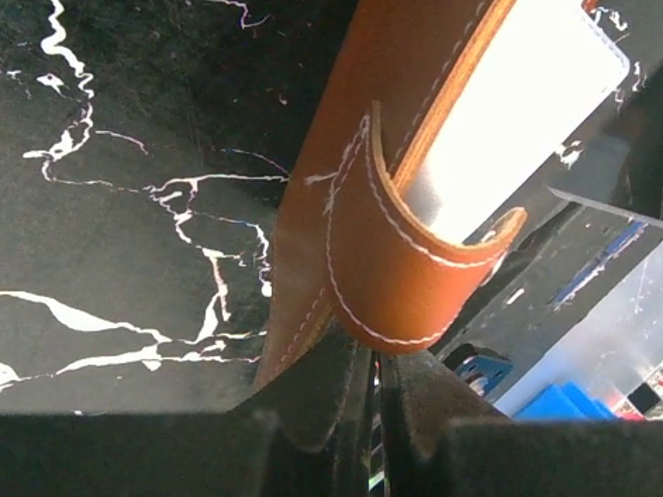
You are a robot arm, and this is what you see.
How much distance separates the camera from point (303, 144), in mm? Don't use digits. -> one hundred seventy-one millimetres
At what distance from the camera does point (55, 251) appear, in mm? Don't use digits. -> one hundred fifty-six millimetres
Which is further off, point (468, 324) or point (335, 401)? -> point (468, 324)
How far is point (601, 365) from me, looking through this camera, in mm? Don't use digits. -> five hundred thirty millimetres
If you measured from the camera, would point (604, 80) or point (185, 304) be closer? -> point (604, 80)
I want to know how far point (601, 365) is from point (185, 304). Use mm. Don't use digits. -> four hundred fifty-three millimetres
